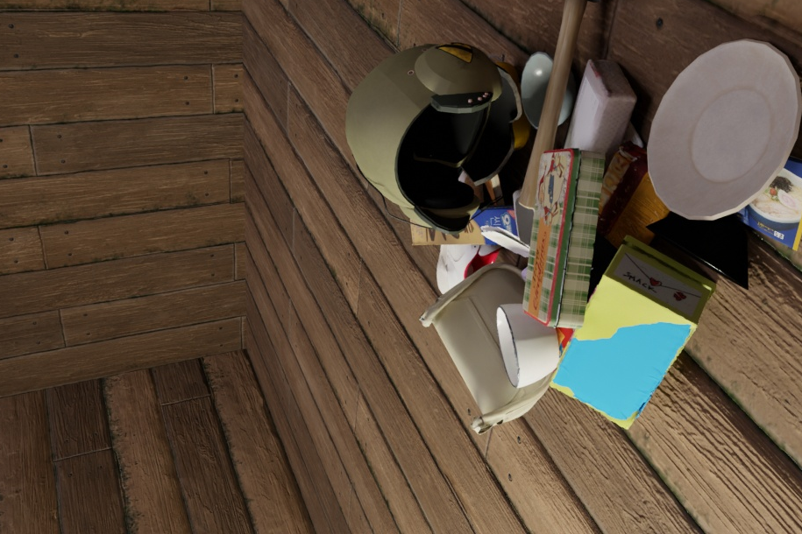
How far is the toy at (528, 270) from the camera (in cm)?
109.5
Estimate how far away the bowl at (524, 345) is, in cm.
111.7
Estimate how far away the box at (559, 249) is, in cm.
94.0
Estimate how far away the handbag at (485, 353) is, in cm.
122.6
